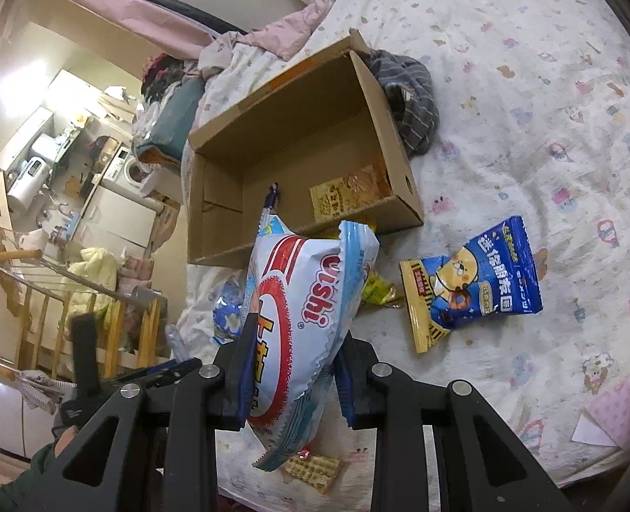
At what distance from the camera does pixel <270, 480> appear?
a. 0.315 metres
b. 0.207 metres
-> b. 0.207 metres
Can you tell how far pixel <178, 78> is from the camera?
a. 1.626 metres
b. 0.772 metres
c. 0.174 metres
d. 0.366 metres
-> b. 0.772 metres
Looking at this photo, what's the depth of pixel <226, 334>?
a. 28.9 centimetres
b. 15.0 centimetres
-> a. 28.9 centimetres
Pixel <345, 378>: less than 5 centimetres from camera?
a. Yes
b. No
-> b. No
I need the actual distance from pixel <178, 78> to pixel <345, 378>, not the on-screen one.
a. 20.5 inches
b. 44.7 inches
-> b. 44.7 inches
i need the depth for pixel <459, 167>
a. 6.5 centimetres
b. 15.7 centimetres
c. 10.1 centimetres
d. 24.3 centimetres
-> d. 24.3 centimetres
